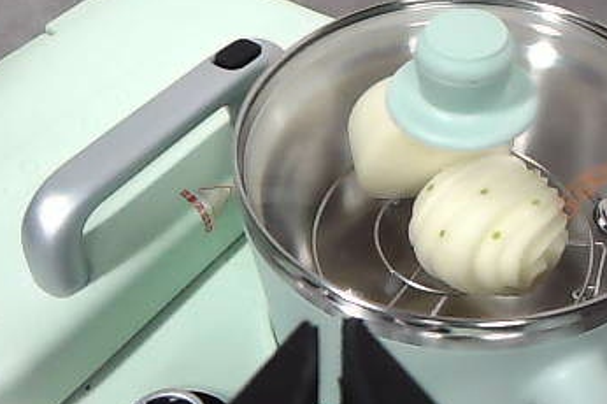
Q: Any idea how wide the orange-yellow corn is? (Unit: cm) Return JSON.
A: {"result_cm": null}
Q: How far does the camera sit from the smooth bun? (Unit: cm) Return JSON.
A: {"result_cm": 30.7}
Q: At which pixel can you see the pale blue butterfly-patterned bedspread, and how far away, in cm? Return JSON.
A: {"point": null, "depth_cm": null}
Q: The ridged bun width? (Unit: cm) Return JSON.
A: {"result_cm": 5.4}
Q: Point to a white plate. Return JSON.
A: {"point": null}
